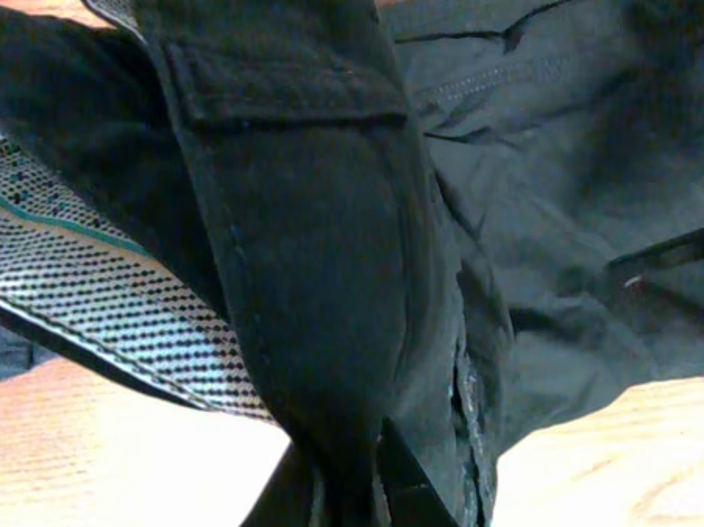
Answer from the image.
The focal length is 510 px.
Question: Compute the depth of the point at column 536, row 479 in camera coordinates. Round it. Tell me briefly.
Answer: Along the camera's viewing axis, the point at column 536, row 479 is 0.34 metres out.

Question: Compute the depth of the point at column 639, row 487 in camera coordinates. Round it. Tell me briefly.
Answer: Along the camera's viewing axis, the point at column 639, row 487 is 0.36 metres out.

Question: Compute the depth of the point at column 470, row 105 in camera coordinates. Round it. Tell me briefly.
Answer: Along the camera's viewing axis, the point at column 470, row 105 is 0.31 metres out.

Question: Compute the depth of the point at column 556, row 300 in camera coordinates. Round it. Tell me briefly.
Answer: Along the camera's viewing axis, the point at column 556, row 300 is 0.33 metres out.

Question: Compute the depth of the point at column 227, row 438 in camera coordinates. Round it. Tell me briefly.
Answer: Along the camera's viewing axis, the point at column 227, row 438 is 0.31 metres out.

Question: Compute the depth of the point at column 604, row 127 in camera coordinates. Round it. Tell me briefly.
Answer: Along the camera's viewing axis, the point at column 604, row 127 is 0.32 metres out.

